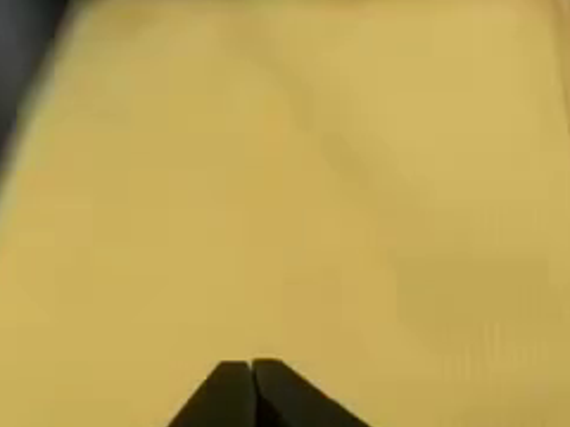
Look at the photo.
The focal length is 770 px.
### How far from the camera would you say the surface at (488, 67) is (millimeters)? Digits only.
228

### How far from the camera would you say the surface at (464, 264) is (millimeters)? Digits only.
182

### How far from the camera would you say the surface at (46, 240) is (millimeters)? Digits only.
200

